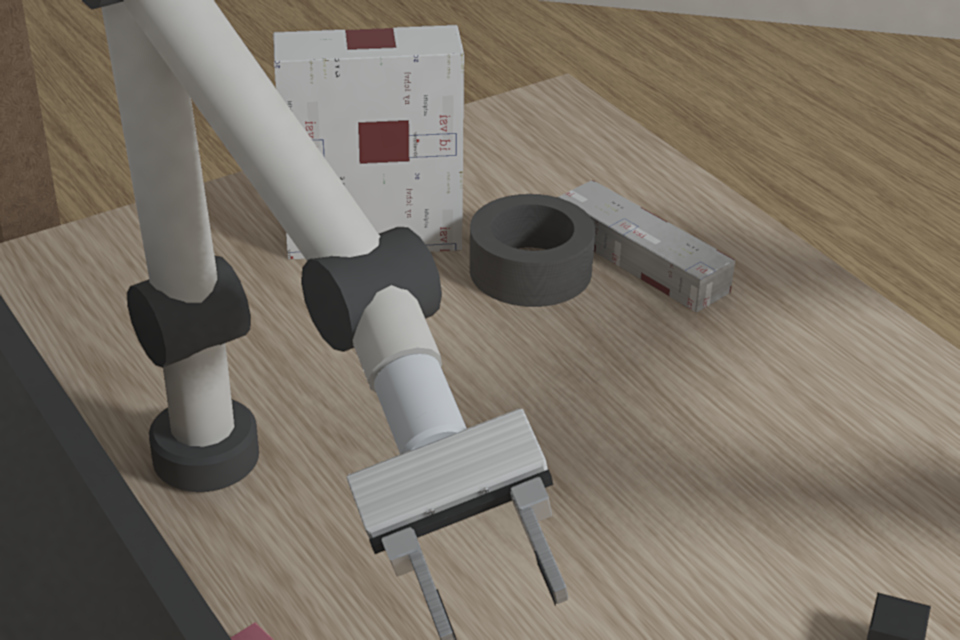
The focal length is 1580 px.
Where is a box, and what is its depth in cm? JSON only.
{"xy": [654, 248], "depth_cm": 141.8}
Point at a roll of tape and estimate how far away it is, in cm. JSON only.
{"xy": [531, 269], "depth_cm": 138.3}
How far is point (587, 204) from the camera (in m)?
1.475
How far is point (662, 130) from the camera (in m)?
3.241
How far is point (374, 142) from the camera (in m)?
1.397
